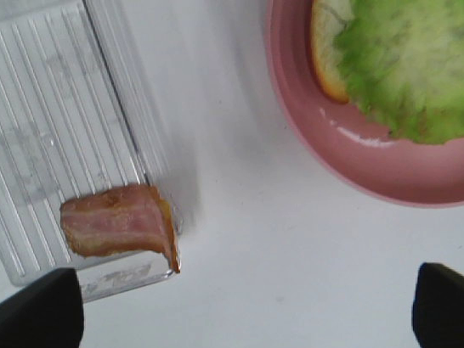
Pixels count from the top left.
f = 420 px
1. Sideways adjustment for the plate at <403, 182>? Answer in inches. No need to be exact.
Close to 4 inches right.
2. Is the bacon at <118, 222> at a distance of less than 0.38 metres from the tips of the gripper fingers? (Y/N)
Y.
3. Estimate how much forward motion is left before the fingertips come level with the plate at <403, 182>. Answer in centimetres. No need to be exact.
Something like 16 centimetres.
